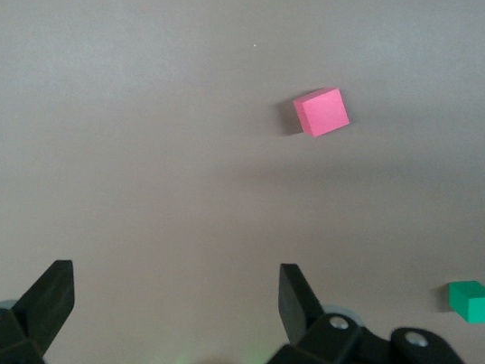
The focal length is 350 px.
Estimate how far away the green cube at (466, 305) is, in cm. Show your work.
Real size ≈ 7.0 cm
Endpoints: (466, 281), (466, 321)
Size in pixels = 321 - 281 = 40 px
Depth = focal length × real size / size in pixels = 350 × 7.0 / 40 = 61.2 cm
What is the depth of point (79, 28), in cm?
58.8
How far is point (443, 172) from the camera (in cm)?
61.5
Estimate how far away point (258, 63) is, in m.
0.590
